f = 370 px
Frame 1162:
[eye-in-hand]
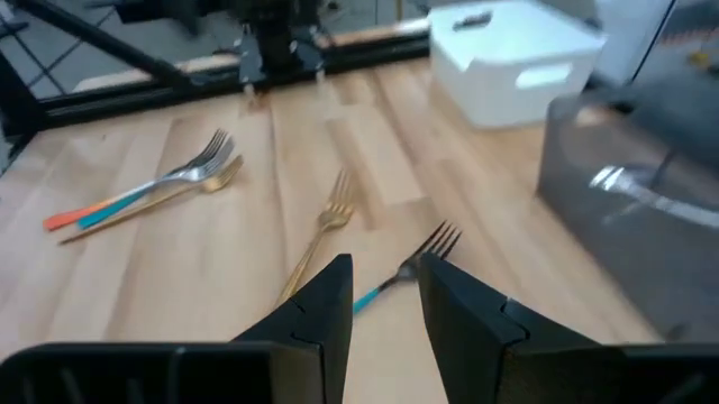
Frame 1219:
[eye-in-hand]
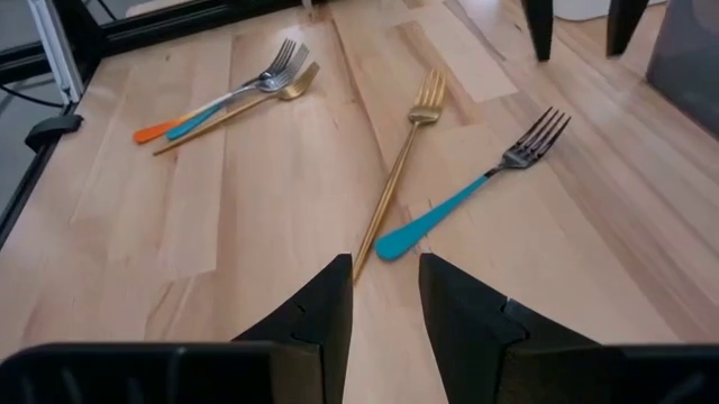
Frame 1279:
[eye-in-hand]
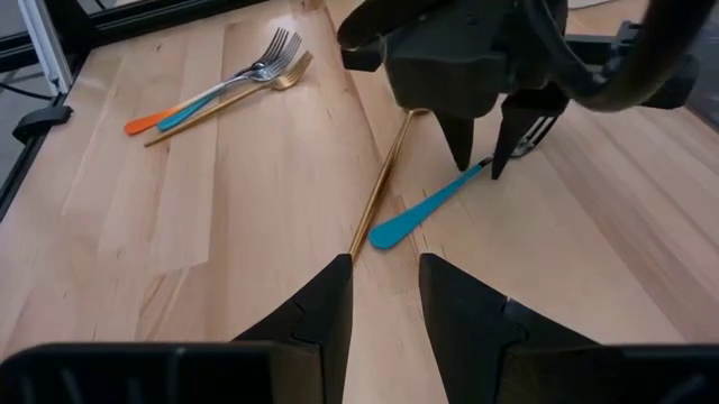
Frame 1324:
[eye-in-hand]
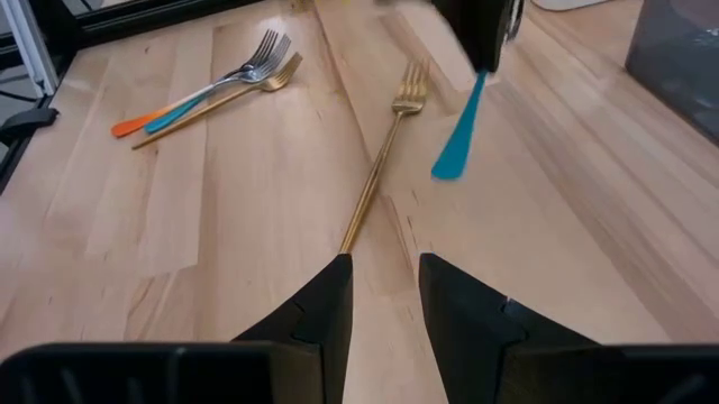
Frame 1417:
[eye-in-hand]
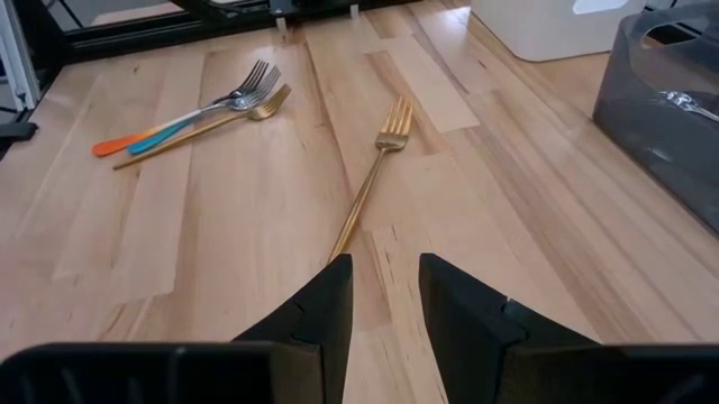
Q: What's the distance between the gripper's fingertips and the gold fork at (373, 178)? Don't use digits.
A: Twenty centimetres
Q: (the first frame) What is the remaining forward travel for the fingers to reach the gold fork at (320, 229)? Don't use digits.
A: Twenty centimetres
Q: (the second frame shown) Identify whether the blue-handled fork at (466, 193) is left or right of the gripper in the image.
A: Right
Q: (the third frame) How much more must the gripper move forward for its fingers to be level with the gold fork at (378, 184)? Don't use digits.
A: Sixteen centimetres
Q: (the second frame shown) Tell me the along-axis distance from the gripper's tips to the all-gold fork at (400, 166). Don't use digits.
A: Eighteen centimetres
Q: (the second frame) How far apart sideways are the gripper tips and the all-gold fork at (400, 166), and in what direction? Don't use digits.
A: Right: two centimetres
